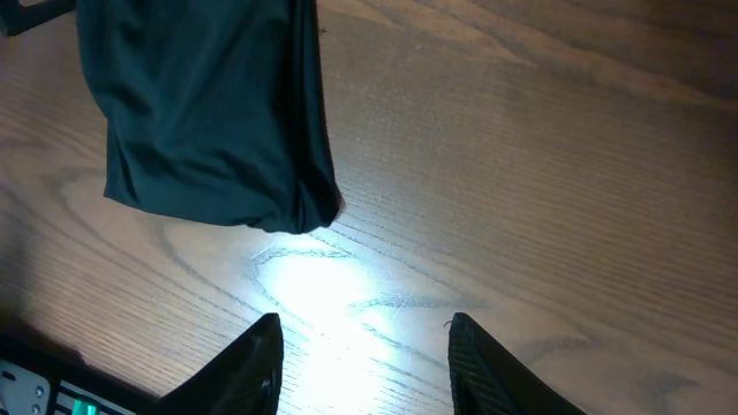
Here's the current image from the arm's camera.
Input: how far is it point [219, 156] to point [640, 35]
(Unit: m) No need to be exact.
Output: about 0.33 meters
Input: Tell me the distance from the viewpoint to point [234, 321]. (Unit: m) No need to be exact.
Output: about 0.33 meters
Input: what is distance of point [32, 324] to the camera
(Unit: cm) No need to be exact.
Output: about 37 centimeters
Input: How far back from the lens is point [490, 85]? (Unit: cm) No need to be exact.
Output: about 27 centimeters
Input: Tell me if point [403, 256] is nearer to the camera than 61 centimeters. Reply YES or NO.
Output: YES
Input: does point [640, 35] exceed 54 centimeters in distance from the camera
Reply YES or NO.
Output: NO
